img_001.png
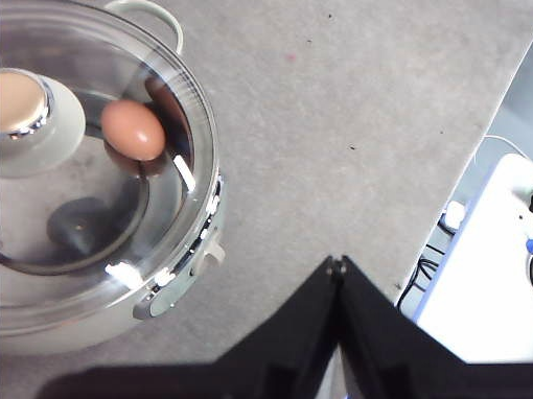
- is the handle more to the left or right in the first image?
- Left
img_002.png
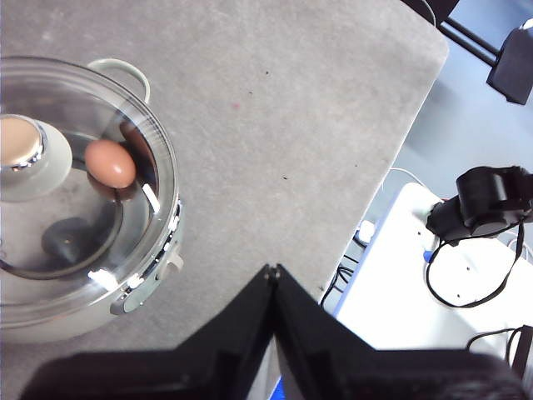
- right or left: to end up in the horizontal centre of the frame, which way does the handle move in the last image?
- Right
